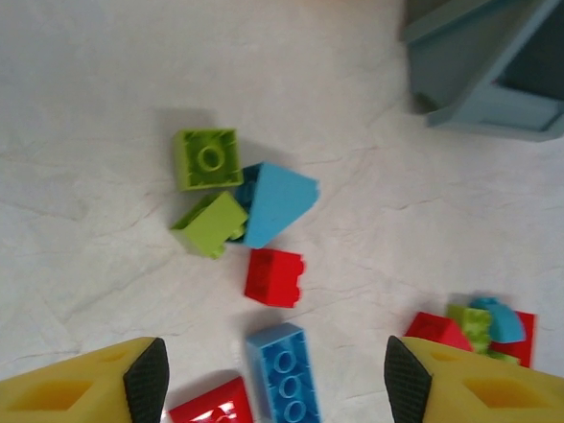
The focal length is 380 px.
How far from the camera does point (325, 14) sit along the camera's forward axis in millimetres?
270

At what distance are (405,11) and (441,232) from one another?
0.186 metres

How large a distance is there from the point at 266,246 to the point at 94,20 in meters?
0.159

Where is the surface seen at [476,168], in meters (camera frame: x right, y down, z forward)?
(0.180, -0.040, 0.352)

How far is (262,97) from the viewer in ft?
0.800

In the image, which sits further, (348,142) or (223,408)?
(348,142)

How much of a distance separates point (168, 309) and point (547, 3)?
0.896 feet

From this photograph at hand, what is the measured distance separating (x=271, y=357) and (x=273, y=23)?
8.36 inches

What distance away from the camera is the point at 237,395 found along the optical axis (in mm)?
214

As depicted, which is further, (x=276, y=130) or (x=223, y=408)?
(x=276, y=130)

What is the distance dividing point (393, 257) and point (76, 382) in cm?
26.2

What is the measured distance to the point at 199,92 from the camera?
0.223 m

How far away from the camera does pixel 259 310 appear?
0.782 feet

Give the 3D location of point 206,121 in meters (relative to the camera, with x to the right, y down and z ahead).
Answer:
(-0.045, -0.054, 0.225)

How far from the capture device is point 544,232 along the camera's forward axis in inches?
16.01

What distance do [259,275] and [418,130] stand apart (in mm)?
189

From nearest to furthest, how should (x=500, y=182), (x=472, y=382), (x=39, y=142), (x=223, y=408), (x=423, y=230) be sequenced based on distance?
(x=472, y=382) < (x=39, y=142) < (x=223, y=408) < (x=423, y=230) < (x=500, y=182)

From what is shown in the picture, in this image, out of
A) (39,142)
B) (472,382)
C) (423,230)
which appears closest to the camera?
(472,382)

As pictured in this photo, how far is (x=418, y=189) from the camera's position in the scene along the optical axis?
1.026ft

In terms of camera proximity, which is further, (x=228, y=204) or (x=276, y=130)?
(x=276, y=130)

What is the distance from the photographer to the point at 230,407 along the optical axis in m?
0.209

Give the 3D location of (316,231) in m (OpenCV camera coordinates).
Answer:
(0.023, 0.014, 0.261)

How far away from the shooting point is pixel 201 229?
19.0 cm
